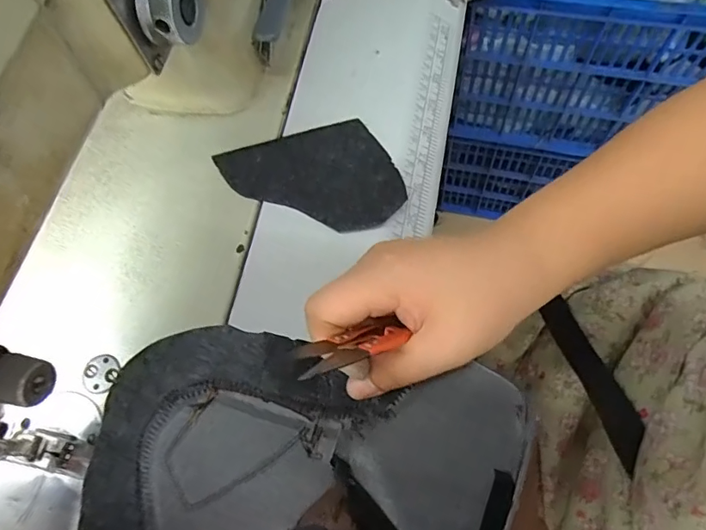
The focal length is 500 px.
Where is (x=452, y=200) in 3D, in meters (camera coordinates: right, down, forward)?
(0.213, -0.139, 1.066)

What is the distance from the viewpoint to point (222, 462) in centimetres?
25.1

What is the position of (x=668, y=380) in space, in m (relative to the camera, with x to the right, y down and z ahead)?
(0.227, 0.083, 0.358)

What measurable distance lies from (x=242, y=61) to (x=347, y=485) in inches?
11.81

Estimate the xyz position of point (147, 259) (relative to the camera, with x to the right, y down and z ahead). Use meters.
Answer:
(-0.147, -0.004, 0.358)

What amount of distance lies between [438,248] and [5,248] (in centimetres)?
19.4

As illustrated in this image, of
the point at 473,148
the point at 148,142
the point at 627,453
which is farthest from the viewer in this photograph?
the point at 473,148

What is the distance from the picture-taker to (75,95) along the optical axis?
23.8 centimetres

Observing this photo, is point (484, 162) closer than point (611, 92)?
No

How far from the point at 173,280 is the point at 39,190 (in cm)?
13.0

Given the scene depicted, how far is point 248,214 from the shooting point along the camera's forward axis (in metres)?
0.36

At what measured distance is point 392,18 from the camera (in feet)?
1.35

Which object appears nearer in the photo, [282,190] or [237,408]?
[237,408]

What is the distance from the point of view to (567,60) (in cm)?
67.3

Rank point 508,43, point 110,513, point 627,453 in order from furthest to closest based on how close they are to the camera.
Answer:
point 508,43 → point 627,453 → point 110,513

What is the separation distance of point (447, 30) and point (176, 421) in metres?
0.36

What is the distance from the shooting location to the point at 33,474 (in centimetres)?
30.7

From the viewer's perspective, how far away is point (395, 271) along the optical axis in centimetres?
23.4

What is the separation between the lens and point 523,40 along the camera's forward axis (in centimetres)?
66.2

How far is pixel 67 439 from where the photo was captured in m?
0.31

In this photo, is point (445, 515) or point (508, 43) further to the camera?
point (508, 43)

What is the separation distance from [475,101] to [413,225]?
507mm

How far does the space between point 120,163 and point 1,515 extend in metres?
0.25
